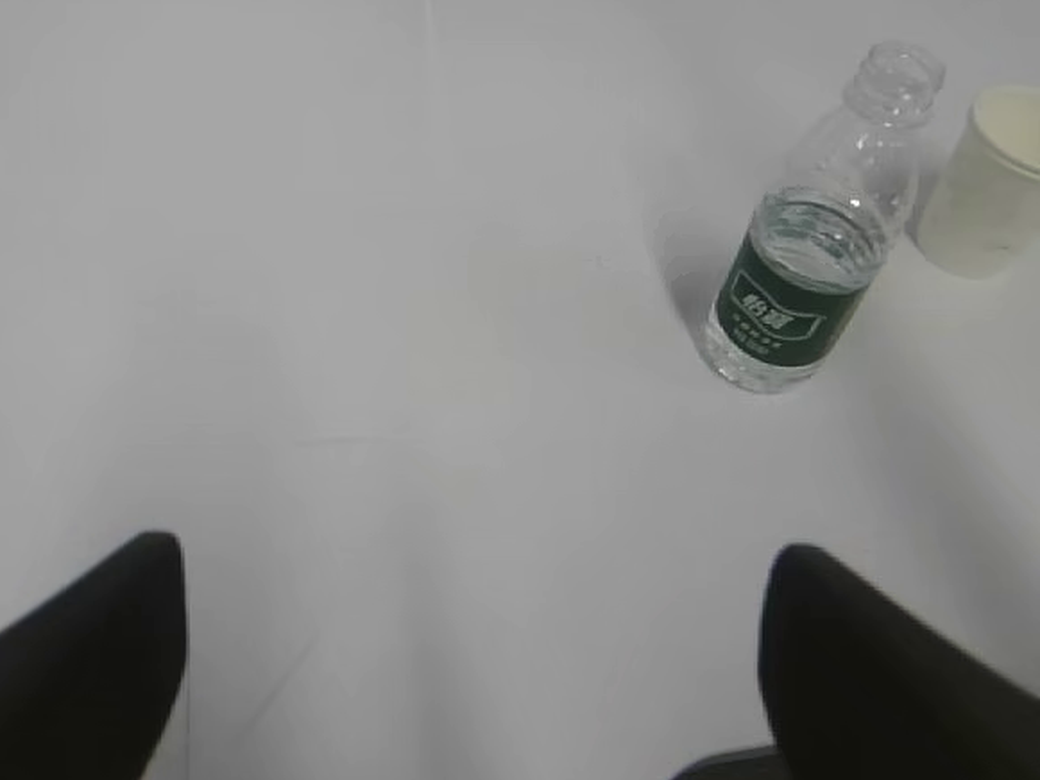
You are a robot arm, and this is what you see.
In the real world, how wide is the bottle? roughly 2.2 inches
The bottle vs the cup, which is nearer the lens? the bottle
Along whichever side is longest, how long is the bottle? roughly 6.4 inches
